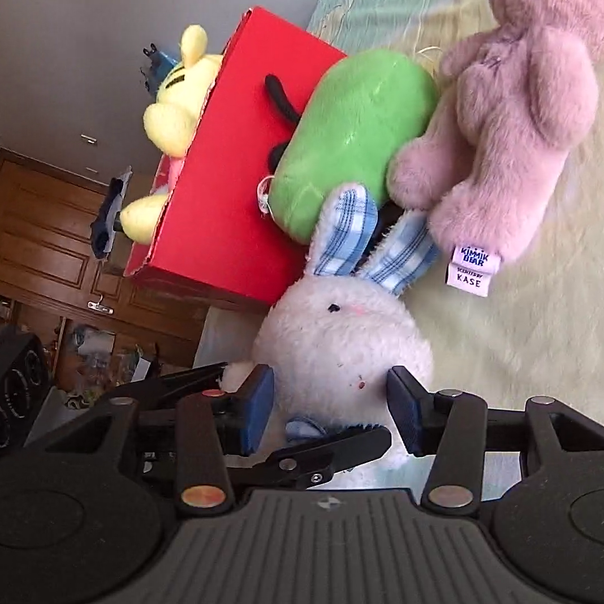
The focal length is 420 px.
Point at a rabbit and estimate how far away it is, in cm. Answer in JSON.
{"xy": [330, 339], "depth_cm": 15.1}
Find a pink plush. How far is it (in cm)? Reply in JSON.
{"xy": [519, 102], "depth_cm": 13.5}
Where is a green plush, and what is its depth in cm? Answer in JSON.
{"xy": [374, 99], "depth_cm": 20.1}
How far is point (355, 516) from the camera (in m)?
0.05
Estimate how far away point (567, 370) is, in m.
0.13
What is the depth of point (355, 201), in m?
0.18
